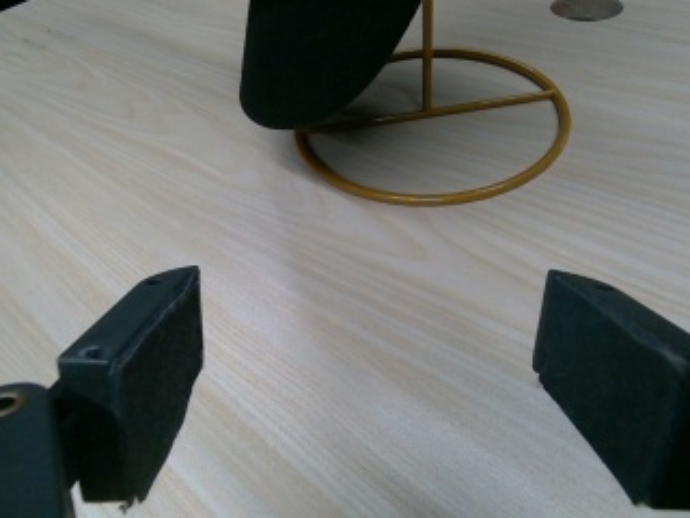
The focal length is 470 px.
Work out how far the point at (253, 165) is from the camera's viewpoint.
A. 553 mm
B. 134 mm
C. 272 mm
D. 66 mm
C
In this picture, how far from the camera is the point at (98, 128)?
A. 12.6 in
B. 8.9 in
A
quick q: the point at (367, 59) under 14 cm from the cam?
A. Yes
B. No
B
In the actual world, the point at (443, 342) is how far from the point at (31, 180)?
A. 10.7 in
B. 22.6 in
A
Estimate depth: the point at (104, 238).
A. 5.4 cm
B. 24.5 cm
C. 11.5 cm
B
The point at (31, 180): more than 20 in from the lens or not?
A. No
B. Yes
A
